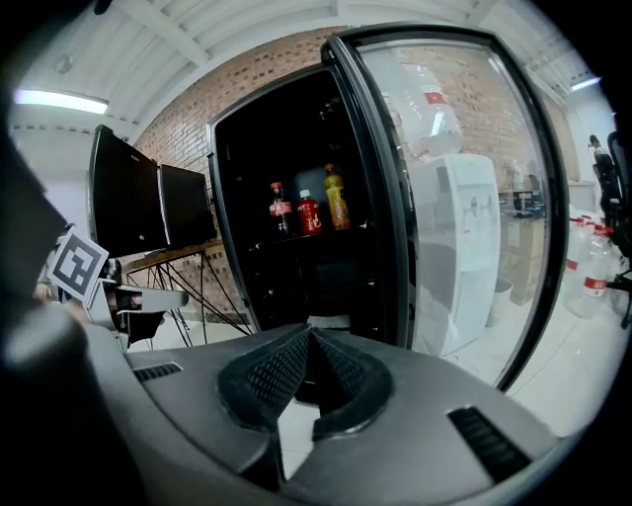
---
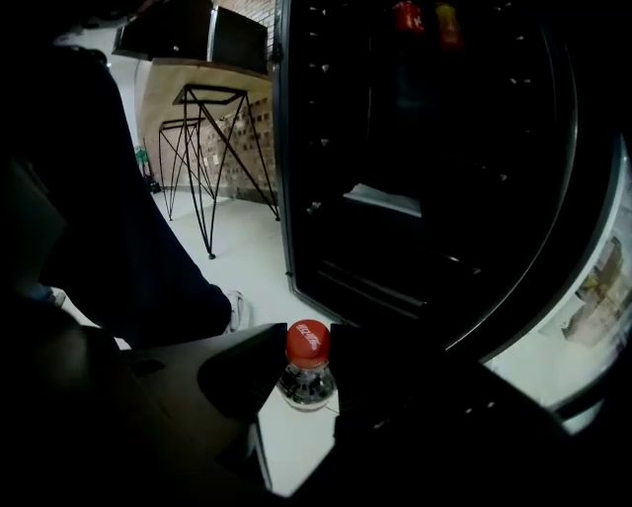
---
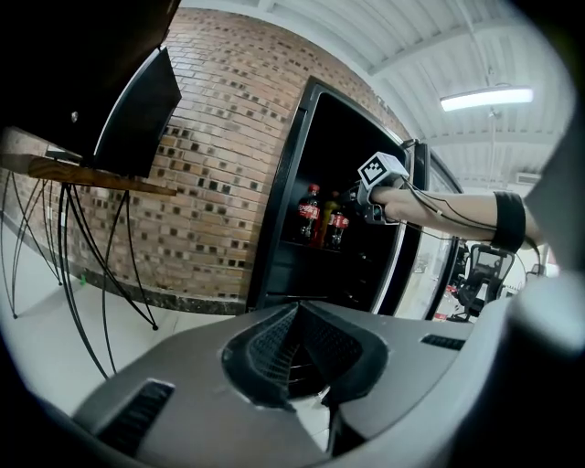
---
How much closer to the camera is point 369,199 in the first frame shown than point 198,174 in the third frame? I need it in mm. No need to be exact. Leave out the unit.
394
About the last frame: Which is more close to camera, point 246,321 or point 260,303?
point 246,321
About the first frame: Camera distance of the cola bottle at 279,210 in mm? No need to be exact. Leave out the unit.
381
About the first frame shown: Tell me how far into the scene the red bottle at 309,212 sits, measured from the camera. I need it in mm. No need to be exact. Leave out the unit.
445
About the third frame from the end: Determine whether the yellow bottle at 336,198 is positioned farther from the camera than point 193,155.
No.
